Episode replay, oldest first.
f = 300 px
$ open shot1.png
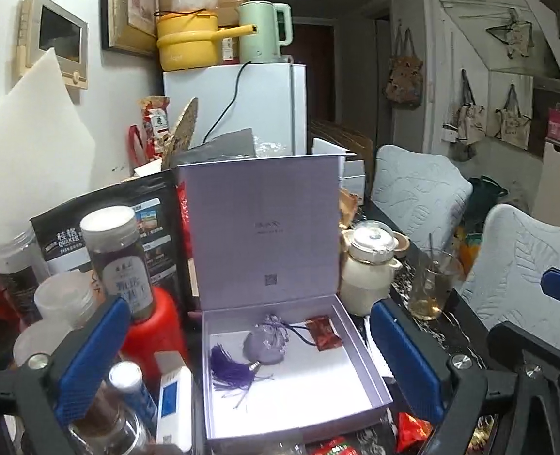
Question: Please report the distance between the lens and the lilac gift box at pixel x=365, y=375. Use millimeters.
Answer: 373 mm

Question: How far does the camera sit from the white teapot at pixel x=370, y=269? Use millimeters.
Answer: 461 mm

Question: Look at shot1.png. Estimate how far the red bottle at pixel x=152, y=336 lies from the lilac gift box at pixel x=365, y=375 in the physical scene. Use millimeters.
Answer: 288 mm

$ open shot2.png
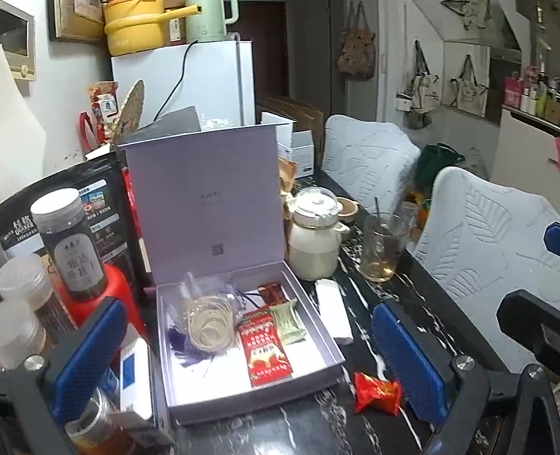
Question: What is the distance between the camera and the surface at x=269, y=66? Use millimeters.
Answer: 3509 mm

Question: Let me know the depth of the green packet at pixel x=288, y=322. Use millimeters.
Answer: 443 mm

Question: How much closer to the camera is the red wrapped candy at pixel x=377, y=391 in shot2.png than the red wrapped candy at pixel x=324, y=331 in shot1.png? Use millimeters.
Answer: 147 mm

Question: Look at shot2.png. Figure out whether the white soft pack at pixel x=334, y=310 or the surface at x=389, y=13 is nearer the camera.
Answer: the white soft pack at pixel x=334, y=310

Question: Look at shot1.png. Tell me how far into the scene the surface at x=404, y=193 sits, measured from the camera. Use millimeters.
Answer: 859 mm

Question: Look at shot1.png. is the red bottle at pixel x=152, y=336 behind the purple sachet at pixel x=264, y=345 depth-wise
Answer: no

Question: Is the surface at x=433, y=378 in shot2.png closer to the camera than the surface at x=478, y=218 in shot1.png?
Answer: yes

